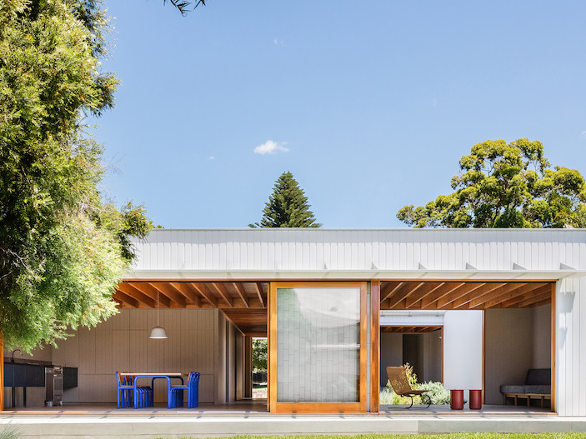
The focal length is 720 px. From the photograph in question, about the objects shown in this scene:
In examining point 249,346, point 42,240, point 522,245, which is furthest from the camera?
point 249,346

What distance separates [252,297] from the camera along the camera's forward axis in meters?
15.0

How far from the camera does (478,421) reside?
10427 mm

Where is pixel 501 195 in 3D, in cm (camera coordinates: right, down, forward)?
(887, -103, 3061)

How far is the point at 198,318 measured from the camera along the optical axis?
54.1ft

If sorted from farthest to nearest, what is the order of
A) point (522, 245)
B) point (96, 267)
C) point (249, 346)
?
point (249, 346) > point (522, 245) > point (96, 267)

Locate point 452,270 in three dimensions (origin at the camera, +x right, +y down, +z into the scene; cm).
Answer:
(248, 79, 1122)

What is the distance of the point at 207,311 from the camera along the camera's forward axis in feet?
54.1

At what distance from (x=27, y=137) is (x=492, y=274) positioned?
8.41 m

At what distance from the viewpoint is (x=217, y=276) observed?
446 inches

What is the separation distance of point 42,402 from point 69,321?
8143 millimetres

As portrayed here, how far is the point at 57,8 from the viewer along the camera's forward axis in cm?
608

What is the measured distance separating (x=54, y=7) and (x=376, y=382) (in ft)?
25.8

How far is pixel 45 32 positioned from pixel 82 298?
2277 mm

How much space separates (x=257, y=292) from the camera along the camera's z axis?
1418cm

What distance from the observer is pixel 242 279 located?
11.3m

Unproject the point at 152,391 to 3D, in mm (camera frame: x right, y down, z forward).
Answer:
(-2714, 3325, 13939)

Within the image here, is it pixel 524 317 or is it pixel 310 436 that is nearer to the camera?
pixel 310 436

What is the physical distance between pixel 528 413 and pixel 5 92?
1007cm

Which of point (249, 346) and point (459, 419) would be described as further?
point (249, 346)

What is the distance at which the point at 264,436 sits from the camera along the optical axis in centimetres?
1022

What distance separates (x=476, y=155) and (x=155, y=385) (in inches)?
799

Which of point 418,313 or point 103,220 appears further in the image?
point 418,313
